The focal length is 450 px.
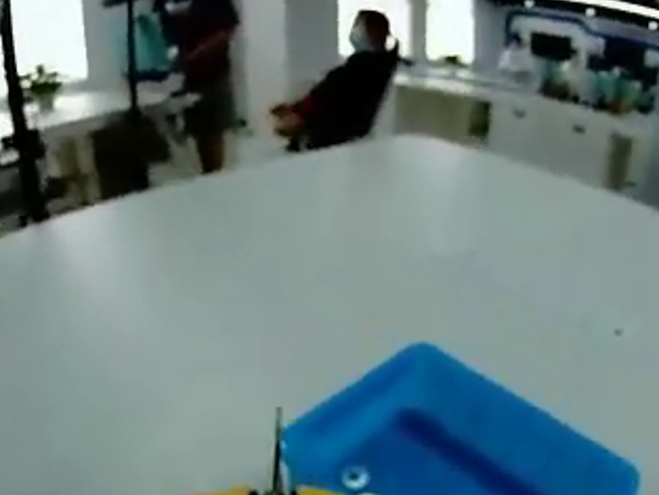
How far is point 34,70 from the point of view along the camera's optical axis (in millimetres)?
2321

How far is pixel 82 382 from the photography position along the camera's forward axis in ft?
0.965

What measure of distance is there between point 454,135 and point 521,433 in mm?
3763

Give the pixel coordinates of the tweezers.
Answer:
[278, 475]

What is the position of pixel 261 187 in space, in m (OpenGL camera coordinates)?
(-0.109, 0.097, -0.709)

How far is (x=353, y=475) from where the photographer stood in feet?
0.783

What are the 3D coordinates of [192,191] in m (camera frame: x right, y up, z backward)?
(-0.220, 0.092, -0.691)

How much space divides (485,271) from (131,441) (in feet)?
1.288

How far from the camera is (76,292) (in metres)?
0.412

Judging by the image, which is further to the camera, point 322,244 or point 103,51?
point 103,51

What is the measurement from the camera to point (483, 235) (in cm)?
56.6

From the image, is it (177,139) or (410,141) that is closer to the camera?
(410,141)

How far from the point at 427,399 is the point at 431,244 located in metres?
0.291

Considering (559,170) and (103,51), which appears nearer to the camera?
(559,170)

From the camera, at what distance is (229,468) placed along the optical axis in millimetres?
242

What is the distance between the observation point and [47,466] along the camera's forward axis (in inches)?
8.62

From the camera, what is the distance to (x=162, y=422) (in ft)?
0.883

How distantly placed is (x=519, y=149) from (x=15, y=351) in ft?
8.727

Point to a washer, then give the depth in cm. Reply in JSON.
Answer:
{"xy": [351, 475], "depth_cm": 23.9}
